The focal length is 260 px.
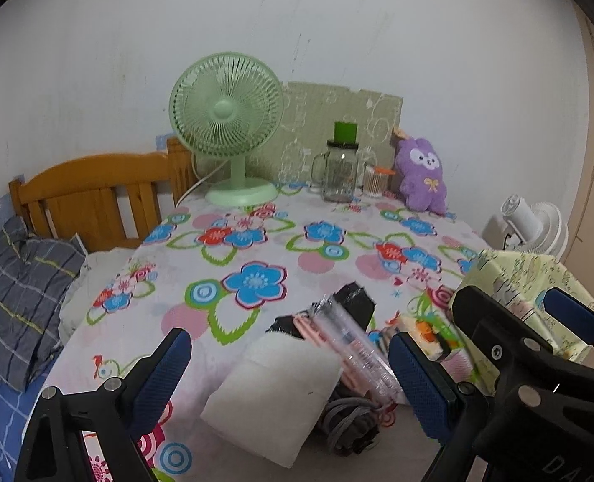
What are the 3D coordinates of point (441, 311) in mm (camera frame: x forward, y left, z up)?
(289, -189, -89)

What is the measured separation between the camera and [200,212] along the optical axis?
515mm

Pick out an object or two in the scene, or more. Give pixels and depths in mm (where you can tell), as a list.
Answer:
- green lid [346, 132]: 528 mm
- green desk fan [227, 126]: 424 mm
- white folded pack [273, 389]: 147 mm
- clear pink package [348, 343]
- black bag [352, 302]: 242 mm

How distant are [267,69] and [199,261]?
358mm

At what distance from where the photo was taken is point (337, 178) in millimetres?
563

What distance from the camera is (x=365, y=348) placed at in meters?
0.19

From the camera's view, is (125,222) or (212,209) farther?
(125,222)

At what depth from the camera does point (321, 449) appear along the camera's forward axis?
14.8cm

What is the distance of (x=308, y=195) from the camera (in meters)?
0.63

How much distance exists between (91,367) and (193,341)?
12.3cm

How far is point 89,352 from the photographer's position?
0.19m

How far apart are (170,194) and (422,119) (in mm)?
773

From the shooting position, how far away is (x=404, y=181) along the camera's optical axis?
61.4 cm

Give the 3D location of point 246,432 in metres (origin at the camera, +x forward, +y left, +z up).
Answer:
(0.125, 0.031, -0.118)

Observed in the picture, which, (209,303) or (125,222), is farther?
(125,222)

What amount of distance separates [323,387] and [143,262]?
33.0 centimetres

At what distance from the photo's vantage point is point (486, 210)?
75.6 cm

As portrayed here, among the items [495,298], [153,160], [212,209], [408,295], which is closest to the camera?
[495,298]
